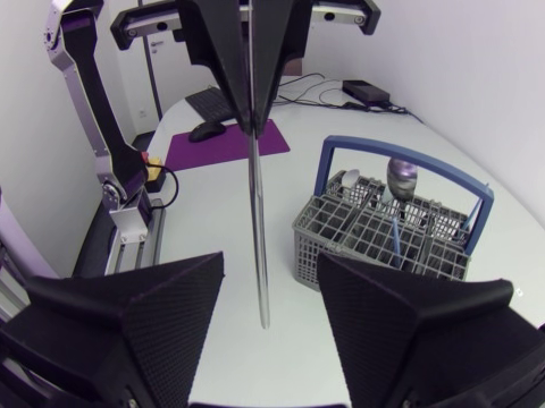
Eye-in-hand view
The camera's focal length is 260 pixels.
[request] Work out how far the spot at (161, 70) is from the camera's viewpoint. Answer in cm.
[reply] 231.5 cm
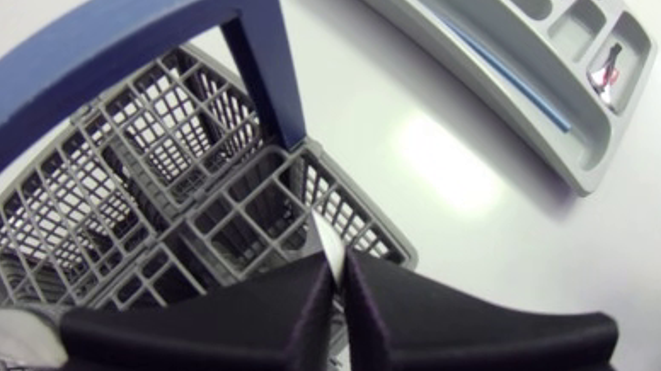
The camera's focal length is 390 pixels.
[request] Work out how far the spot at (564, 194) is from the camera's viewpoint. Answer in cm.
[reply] 28.2 cm
